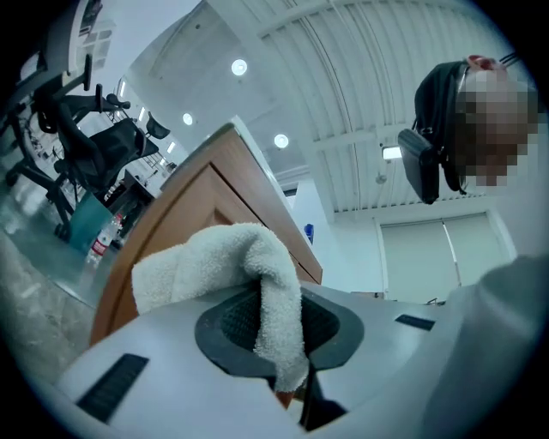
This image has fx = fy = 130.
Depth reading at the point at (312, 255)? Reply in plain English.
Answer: I'd estimate 42.5 centimeters.
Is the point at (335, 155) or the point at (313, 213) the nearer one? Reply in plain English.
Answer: Looks like the point at (335, 155).
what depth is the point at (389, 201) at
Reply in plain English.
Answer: Close to 263.3 centimeters.
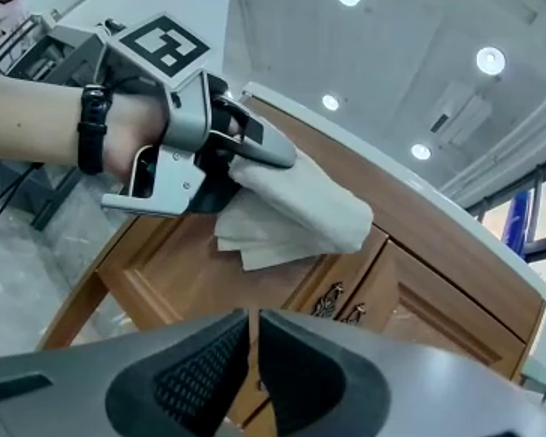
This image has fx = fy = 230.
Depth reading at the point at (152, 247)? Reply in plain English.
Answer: I'd estimate 28.7 centimeters.
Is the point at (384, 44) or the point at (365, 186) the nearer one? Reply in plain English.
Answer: Looks like the point at (365, 186).
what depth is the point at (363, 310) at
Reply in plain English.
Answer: Close to 24.6 centimeters.
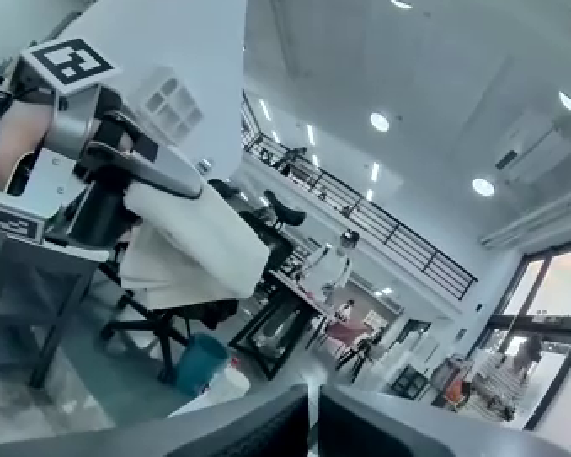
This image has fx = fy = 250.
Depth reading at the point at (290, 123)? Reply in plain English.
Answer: I'd estimate 864.4 centimeters.
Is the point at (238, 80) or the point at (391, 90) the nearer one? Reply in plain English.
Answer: Looks like the point at (238, 80).
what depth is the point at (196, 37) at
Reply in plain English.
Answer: Close to 327.1 centimeters.
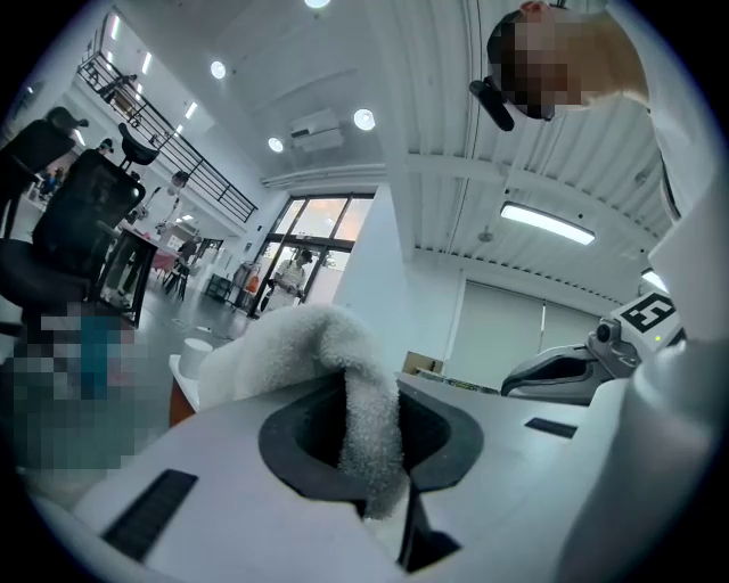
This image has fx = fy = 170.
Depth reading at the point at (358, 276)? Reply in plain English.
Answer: I'd estimate 376.5 centimeters.
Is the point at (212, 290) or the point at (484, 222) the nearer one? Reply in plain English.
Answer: Looks like the point at (484, 222).
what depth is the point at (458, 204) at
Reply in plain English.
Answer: Close to 208.5 centimeters.
